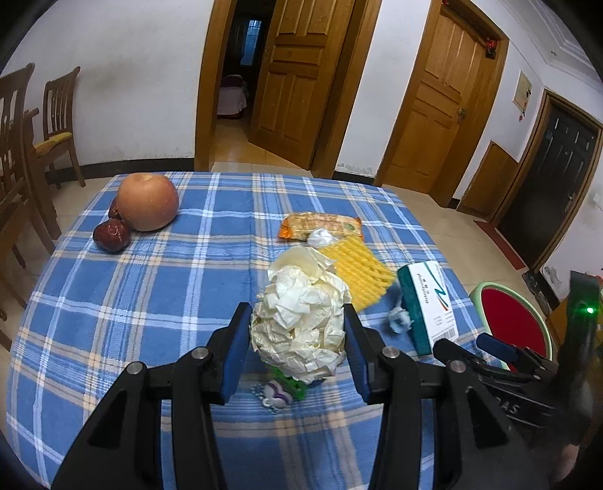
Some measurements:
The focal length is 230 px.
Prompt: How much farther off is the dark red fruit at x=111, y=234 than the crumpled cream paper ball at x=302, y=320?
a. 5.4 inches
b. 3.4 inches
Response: b

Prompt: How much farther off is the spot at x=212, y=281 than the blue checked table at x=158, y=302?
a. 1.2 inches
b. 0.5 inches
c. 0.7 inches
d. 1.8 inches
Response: a

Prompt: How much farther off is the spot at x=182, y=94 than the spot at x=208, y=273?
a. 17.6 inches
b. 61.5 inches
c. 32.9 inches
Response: c

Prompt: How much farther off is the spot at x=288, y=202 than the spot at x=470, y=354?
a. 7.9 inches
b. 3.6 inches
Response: a

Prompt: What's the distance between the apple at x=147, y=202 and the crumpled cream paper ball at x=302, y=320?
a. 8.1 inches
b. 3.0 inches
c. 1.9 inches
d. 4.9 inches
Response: a

